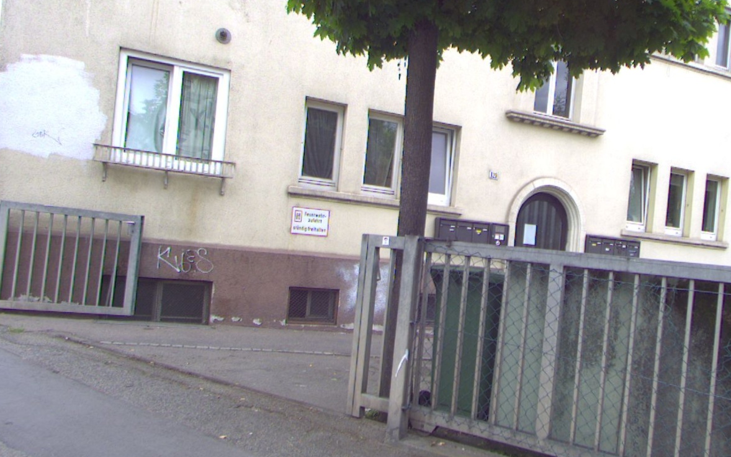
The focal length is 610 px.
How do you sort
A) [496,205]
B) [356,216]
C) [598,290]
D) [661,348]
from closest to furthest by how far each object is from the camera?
[661,348], [598,290], [356,216], [496,205]

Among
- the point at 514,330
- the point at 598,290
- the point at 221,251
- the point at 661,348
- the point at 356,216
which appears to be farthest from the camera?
the point at 356,216

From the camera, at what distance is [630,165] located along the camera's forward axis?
9695 mm

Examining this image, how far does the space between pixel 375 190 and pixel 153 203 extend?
281 cm

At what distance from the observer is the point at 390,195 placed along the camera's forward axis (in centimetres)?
868

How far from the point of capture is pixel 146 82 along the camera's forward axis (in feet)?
25.8

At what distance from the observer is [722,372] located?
283 cm

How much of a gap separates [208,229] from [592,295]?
552 cm

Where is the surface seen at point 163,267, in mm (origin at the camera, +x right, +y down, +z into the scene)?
(-2327, 449, 7568)

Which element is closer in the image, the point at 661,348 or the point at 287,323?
the point at 661,348

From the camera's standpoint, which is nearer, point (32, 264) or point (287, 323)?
point (32, 264)

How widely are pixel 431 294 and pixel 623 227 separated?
696 centimetres

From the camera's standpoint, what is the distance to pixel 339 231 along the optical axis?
8309 millimetres

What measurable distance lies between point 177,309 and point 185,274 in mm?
469

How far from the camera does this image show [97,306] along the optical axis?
23.9 ft

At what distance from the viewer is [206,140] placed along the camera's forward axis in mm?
7921

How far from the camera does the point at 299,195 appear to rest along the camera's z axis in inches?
319

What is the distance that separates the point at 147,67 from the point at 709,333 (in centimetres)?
690

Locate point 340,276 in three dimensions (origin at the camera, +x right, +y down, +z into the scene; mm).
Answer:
(-305, 617, 8217)

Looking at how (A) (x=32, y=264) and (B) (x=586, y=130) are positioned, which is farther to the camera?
(B) (x=586, y=130)

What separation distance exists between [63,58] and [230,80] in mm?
1754

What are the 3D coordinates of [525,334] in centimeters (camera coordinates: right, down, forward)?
(95, 60, 353)

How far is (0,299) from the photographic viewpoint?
280 inches
